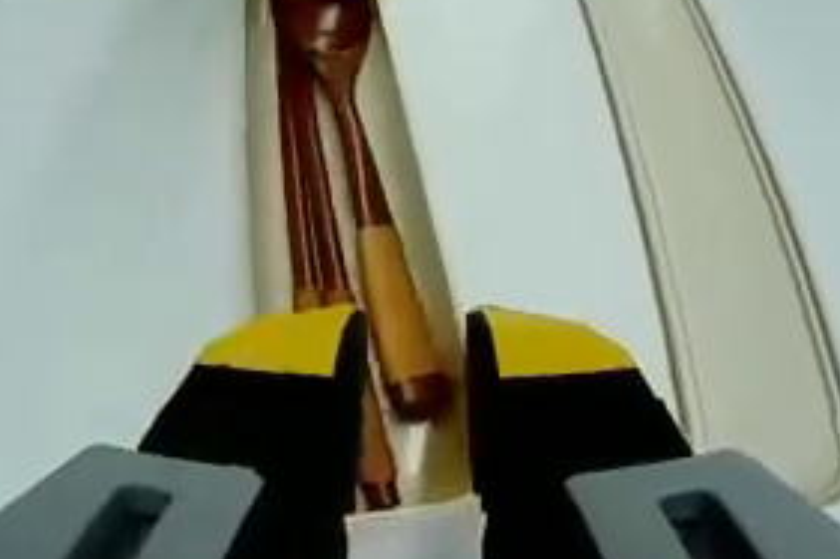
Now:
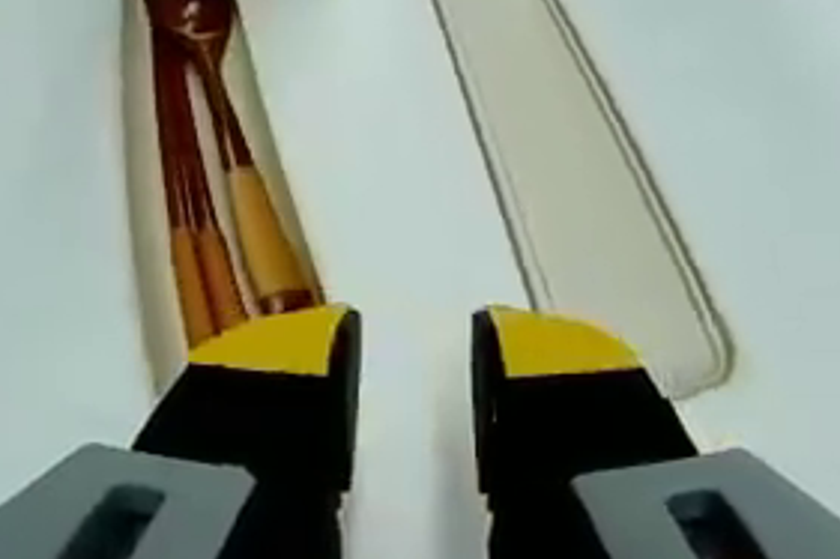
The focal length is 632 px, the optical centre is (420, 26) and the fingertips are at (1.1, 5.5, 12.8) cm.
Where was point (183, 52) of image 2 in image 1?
[312, 72]
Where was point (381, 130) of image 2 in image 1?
[534, 179]
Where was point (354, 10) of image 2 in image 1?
[502, 27]
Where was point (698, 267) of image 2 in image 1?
[835, 352]
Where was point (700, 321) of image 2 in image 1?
[833, 418]
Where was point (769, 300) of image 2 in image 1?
out of view
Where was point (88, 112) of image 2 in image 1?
[186, 119]
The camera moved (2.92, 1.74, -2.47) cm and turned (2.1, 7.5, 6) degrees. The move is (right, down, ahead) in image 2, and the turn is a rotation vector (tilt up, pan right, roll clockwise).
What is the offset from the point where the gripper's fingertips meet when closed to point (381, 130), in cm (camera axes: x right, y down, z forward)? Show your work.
Match in image 1: (534, 179)
Lens distortion: small
Corrected for the turn = (534, 179) rotated by (-2.1, -7.5, -6) degrees = (467, 193)
Disparity in x = 467 - 381 = 86 px
Pixels from centre = 467 - 420 = 47 px
Depth = (focal length * move right - pixels from centre * move ahead) / disparity = (632 * 2.92 - 47 * (-2.47)) / 86 = (1845.44 - (-116.09)) / 86 = 1961.53 / 86 = 22.8 cm
Right of the camera = (x - centre x) * depth / focal length = (381 - 420) * 22.8 / 632 = -1.4 cm
Down from the camera = (y - centre y) * depth / focal length = (130 - 26) * 22.8 / 632 = 3.8 cm
From the fingertips = (right, down, depth) - fingertips = (-1.4, 3.8, 22.8) - (1.1, 5.5, 12.8) = (-2.5, -1.7, 10.0) cm
Between the fingers? no
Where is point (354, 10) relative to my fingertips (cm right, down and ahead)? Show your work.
Match in image 1: (502, 27)
Lens distortion: small
Corrected for the turn = (502, 27) rotated by (-2.1, -7.5, -6) degrees = (420, 46)
Disparity in x = 420 - 354 = 66 px
Pixels from centre = 420 - 420 = 0 px
Depth = (focal length * move right - pixels from centre * move ahead) / disparity = (632 * 2.92 - 0 * (-2.47)) / 66 = (1845.44 - 0) / 66 = 1845.44 / 66 = 28.0 cm
Right of the camera = (x - centre x) * depth / focal length = (354 - 420) * 28.0 / 632 = -2.9 cm
Down from the camera = (y - centre y) * depth / focal length = (10 - 26) * 28.0 / 632 = -0.7 cm
From the fingertips = (right, down, depth) - fingertips = (-2.9, -0.7, 28.0) - (1.1, 5.5, 12.8) = (-4.0, -6.2, 15.2) cm
Between the fingers? no
